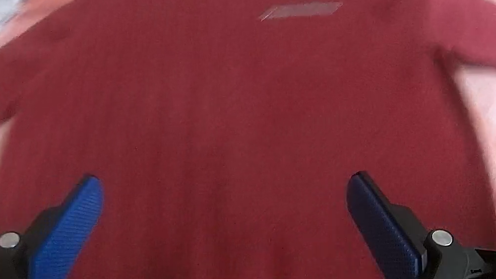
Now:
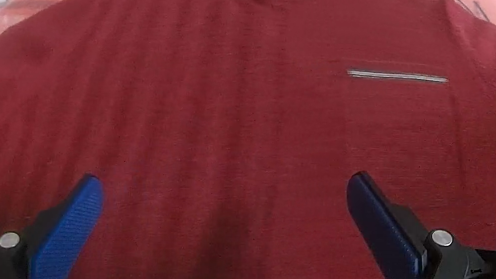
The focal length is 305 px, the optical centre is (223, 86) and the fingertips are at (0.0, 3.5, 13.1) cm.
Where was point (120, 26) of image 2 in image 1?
[106, 24]
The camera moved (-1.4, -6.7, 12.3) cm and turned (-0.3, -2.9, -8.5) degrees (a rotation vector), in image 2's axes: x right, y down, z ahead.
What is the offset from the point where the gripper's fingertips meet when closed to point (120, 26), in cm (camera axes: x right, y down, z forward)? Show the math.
In image 1: (106, 24)
Lens distortion: too large to triangulate
Estimated depth ≈ 24.6 cm
Right of the camera ≈ -8.8 cm
Down from the camera ≈ -5.2 cm
From the fingertips = (right, down, depth) − fingertips = (-8.8, -5.2, 24.6) − (0.0, 3.5, 13.1) = (-8.8, -8.7, 11.5) cm
Between the fingers? no
